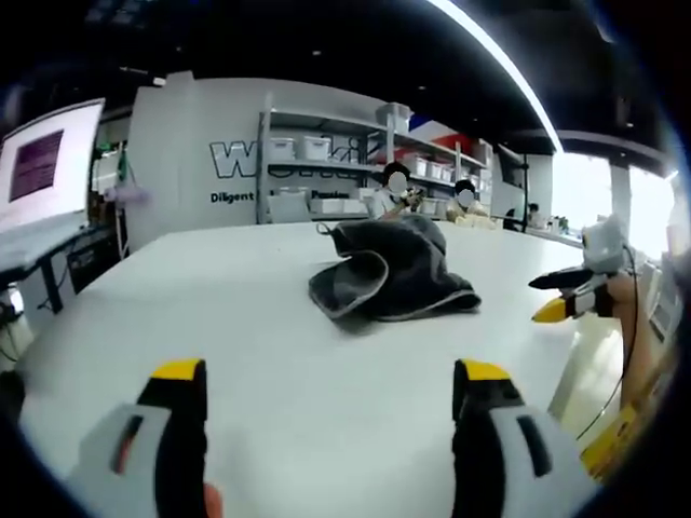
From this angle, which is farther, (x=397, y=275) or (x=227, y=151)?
(x=227, y=151)

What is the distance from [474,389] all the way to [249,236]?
854mm

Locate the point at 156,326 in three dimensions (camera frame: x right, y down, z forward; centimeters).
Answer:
(-24.1, 8.6, 21.3)

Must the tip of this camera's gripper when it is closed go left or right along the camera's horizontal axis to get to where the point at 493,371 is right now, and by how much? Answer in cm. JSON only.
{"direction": "right", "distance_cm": 7.5}

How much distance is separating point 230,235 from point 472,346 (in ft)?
2.86

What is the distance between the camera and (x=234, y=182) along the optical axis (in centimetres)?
247.6

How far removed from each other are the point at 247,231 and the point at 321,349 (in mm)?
835

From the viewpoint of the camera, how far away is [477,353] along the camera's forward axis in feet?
0.64

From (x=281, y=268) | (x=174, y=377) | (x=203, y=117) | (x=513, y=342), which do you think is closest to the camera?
(x=174, y=377)

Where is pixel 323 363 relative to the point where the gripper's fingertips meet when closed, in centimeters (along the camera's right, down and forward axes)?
(-1.4, 4.5, 7.1)

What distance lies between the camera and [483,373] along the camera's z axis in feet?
0.27

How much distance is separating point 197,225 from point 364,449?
2892mm

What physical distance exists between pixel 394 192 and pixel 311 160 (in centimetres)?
91.3

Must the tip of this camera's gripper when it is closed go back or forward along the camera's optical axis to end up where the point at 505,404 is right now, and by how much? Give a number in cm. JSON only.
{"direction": "back", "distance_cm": 6.9}

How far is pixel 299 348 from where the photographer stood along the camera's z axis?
0.22 metres

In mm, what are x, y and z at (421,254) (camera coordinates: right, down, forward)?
(111, -8, 301)

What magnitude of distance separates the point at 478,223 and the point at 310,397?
1694 millimetres

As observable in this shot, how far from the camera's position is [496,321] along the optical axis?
25.4cm

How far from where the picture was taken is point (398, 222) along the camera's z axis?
323 mm

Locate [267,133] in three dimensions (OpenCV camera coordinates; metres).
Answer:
(-0.741, -1.268, 1.937)

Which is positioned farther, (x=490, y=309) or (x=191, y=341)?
(x=490, y=309)

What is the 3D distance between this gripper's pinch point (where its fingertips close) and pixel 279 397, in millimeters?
78

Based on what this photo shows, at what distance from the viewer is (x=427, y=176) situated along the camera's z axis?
3.40 meters

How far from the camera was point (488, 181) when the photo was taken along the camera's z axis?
4538mm

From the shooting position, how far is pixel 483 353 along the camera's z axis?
0.19 m

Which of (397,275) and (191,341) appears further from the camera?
(397,275)

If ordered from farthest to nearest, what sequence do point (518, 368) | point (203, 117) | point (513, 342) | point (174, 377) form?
point (203, 117) > point (513, 342) > point (518, 368) > point (174, 377)
